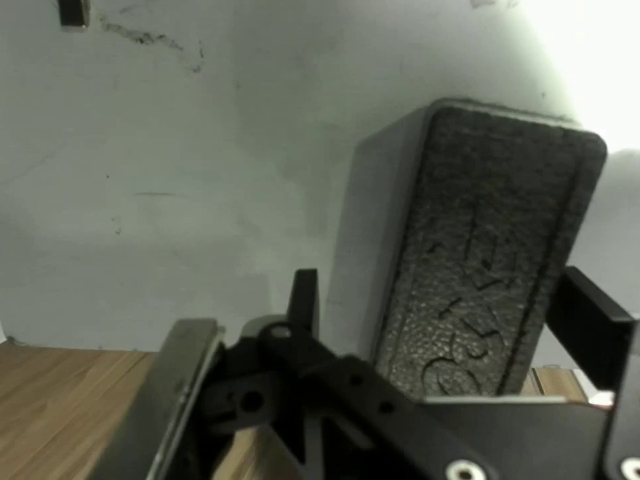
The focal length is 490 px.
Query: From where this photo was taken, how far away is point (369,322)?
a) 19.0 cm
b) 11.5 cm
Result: a) 19.0 cm
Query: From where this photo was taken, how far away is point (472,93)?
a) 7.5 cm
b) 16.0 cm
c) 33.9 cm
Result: b) 16.0 cm
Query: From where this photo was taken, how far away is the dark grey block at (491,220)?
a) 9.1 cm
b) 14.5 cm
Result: b) 14.5 cm
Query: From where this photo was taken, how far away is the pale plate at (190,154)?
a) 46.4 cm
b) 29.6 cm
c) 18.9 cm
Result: c) 18.9 cm
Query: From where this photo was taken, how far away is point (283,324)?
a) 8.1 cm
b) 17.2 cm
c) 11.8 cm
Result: c) 11.8 cm
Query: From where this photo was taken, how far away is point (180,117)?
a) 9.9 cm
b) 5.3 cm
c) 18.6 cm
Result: c) 18.6 cm
